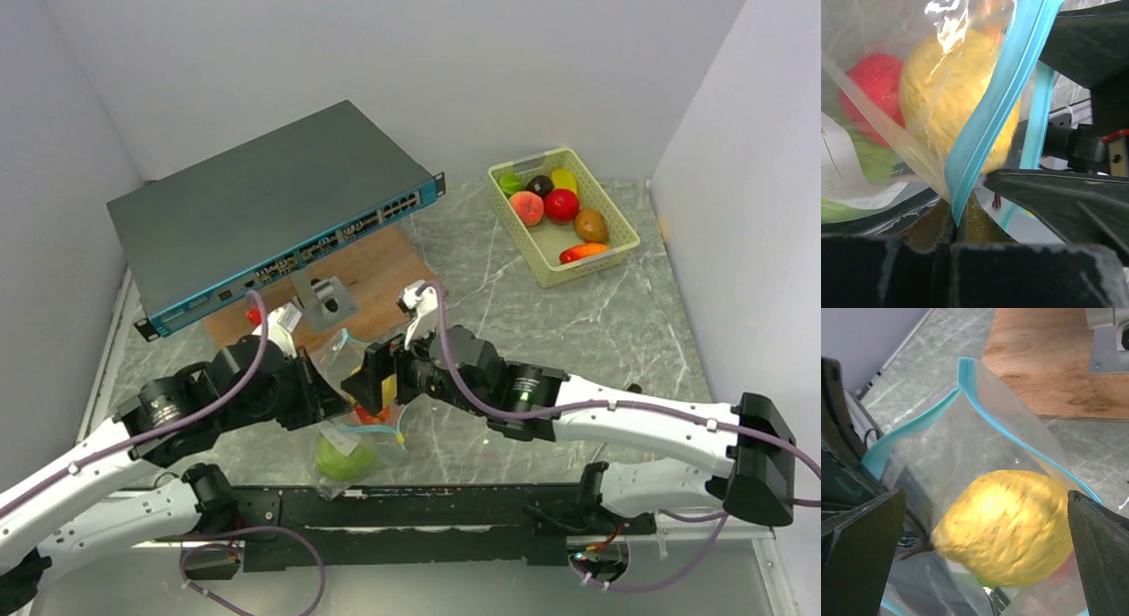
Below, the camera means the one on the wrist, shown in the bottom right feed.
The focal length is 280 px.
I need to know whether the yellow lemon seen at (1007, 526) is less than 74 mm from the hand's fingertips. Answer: Yes
